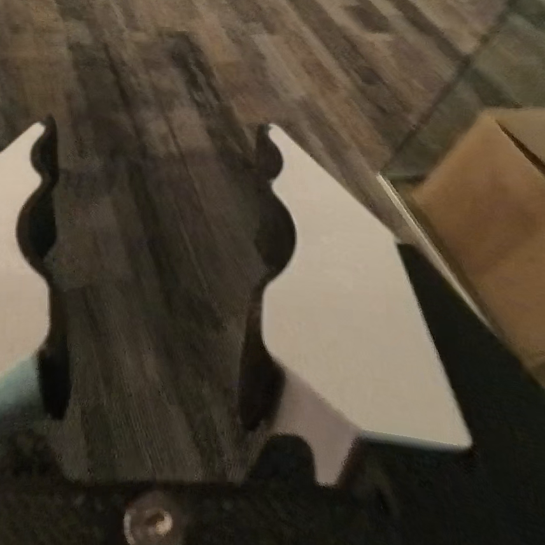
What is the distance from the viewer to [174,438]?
1126 millimetres

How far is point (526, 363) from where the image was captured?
1551 mm

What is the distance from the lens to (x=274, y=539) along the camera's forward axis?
5.6 centimetres

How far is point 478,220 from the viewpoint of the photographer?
156.1cm

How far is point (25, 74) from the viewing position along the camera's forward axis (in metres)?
1.437

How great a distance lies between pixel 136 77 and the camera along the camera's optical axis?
1604mm

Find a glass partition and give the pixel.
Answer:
(540, 21)

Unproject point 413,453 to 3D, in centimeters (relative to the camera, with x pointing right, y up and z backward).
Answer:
(1.4, -1.9, -7.1)

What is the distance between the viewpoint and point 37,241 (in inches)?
3.56

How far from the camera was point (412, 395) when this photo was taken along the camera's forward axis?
7.6 centimetres

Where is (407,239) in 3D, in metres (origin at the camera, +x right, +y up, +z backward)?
(0.366, 0.131, -1.651)
